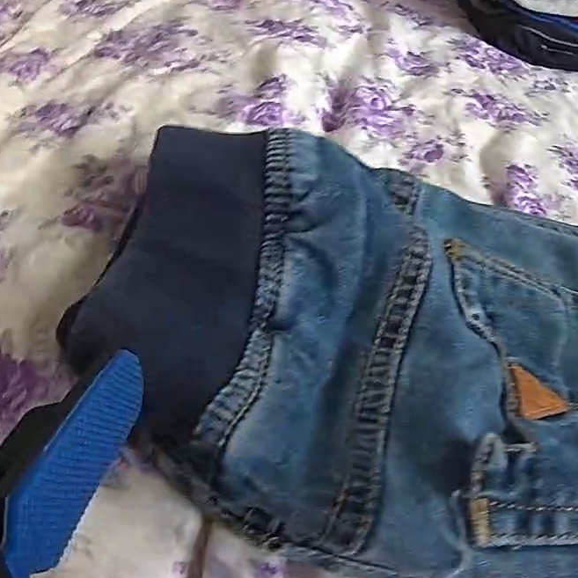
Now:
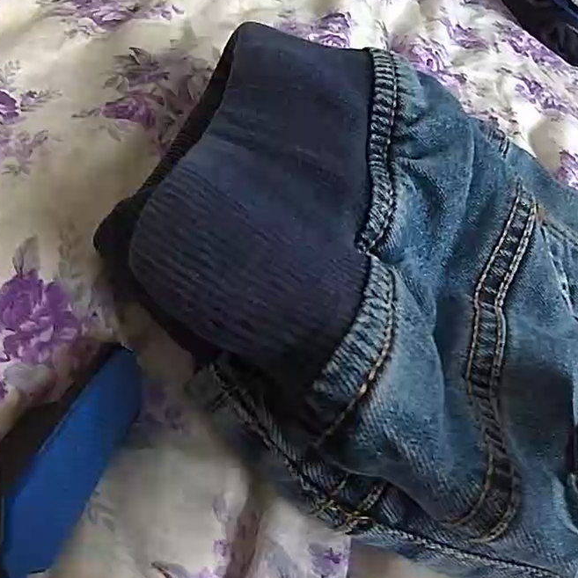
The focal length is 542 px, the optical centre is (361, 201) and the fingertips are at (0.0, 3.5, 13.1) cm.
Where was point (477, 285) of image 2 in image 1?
[376, 332]
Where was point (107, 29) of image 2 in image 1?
[65, 138]
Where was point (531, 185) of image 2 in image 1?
[450, 221]
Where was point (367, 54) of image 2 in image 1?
[265, 137]
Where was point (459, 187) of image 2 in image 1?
[348, 250]
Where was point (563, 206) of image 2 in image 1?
[488, 233]
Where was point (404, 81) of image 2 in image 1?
[294, 160]
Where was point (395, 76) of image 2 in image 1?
[286, 157]
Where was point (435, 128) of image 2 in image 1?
[323, 199]
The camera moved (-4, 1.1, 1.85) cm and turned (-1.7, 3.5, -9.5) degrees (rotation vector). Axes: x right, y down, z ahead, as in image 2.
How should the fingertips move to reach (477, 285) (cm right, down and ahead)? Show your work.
Same point in image 1: (376, 332)
Lens distortion: small
Corrected for the turn = (376, 332) rotated by (1.7, -3.5, 9.5) degrees = (323, 313)
Disparity in x = 323 - 477 = -154 px
Pixels from centre = 323 - 361 = -38 px
Depth = (focal length * move right - pixels from centre * move ahead) / disparity = (542 * (-4) - (-38) * 1.85) / (-154) = (-2168 - (-70.3)) / (-154) = -2097.7 / (-154) = 13.6 cm
Right of the camera = (x - centre x) * depth / focal length = (477 - 361) * 13.6 / 542 = 2.9 cm
Down from the camera = (y - centre y) * depth / focal length = (285 - 201) * 13.6 / 542 = 2.1 cm
Offset = (right, down, depth) - fingertips = (2.9, 2.1, 13.6) - (0.0, 3.5, 13.1) = (2.9, -1.4, 0.5) cm
Between the fingers? maybe
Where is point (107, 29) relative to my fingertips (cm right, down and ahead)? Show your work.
Same point in image 1: (65, 138)
Lens distortion: too large to triangulate
Depth by eye: about 19.3 cm
Right of the camera: about -10.2 cm
Down from the camera: about -6.9 cm
Offset = (right, down, depth) - fingertips = (-10.2, -6.9, 19.3) - (0.0, 3.5, 13.1) = (-10.2, -10.4, 6.2) cm
Between the fingers? no
